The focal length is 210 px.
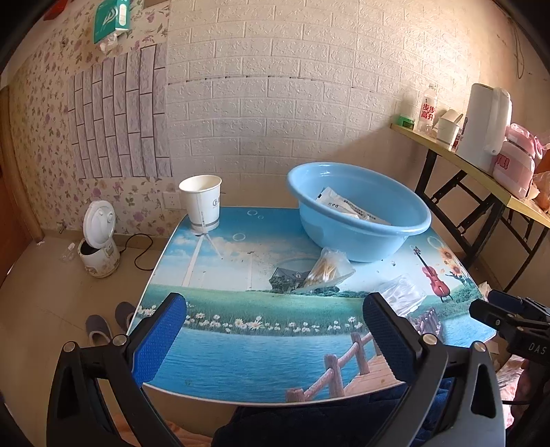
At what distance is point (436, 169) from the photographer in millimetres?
649

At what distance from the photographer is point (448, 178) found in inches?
24.05

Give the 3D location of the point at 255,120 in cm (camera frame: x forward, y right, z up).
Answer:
(70.2, -6.9, 41.6)

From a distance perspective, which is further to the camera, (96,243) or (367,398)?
(96,243)

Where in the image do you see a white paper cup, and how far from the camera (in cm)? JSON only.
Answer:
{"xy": [201, 203], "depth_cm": 33.0}

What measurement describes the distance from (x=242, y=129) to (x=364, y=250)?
0.650m

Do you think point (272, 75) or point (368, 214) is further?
point (272, 75)

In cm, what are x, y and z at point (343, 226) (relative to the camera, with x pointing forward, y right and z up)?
(27.1, 9.2, 0.9)

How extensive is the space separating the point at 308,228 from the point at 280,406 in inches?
10.21

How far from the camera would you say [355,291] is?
278 mm

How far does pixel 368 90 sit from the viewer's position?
0.606 meters

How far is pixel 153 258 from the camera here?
1.017 meters

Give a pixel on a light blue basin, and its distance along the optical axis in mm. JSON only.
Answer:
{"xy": [356, 219], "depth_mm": 241}

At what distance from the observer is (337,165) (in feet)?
1.419

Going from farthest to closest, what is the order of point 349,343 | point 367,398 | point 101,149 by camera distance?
point 101,149
point 349,343
point 367,398

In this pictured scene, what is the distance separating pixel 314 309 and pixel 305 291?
27 millimetres

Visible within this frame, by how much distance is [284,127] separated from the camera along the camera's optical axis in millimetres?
717

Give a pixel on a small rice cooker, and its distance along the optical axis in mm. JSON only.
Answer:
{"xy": [99, 240], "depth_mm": 735}

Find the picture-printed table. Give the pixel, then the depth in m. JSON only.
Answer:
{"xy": [261, 330], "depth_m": 0.225}

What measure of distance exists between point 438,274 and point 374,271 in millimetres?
149

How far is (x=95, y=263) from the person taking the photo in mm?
781
